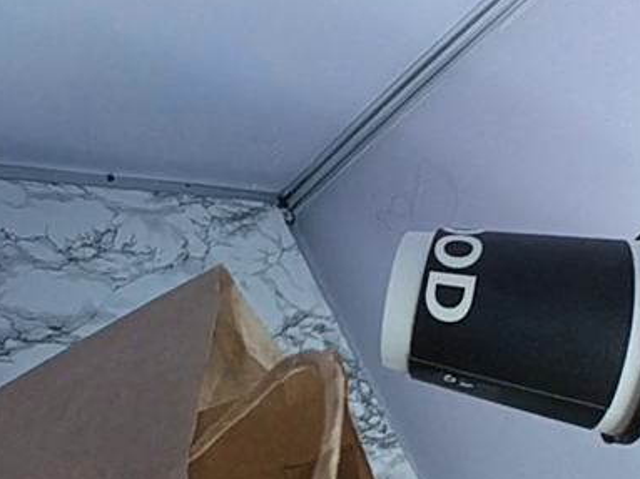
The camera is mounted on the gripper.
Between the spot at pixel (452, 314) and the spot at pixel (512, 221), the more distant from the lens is the spot at pixel (512, 221).
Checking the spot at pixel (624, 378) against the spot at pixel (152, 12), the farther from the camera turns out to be the spot at pixel (152, 12).
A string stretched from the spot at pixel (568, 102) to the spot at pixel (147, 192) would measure 57.5 cm.
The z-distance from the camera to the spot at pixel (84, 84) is 57.0 cm.
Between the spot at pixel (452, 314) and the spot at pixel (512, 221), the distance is 58.1 cm.
